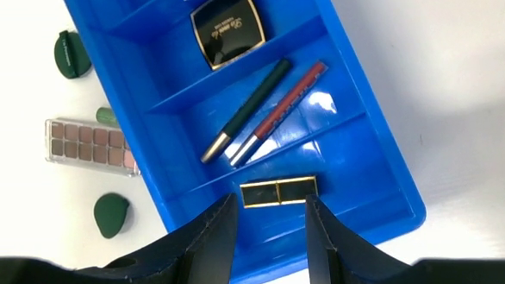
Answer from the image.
Question: Test item: indicate whether the square compact is located left or right of the gripper. Format: JSON
Answer: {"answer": "left"}

Question: How far forward, along the gripper's axis, is the square compact from the tips of the jaws, in mm? Format: JSON
Answer: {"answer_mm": 213}

Question: Need the left-right offset of the palette wrt the fingertips. In mm, please. Format: JSON Count left as positive.
Answer: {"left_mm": 222}

Question: Figure out the distance from the fingertips to the tray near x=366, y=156. In mm, please. Format: JSON
Answer: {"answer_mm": 186}

Question: Along the gripper's forward direction, how far do the fingertips have left to the lipstick, in mm? Format: JSON
Answer: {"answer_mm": 100}

